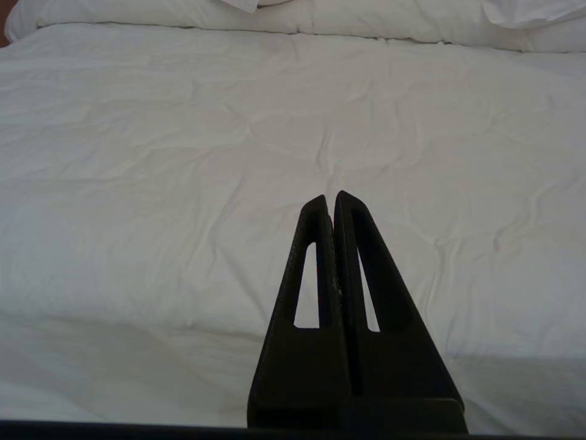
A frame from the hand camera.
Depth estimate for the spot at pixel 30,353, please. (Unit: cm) That's 47.2 centimetres.
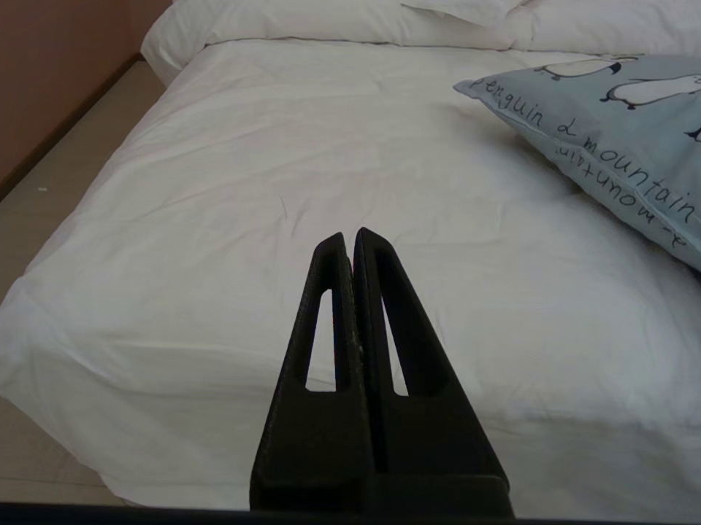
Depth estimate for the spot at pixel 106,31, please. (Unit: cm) That's 208.5 centimetres.
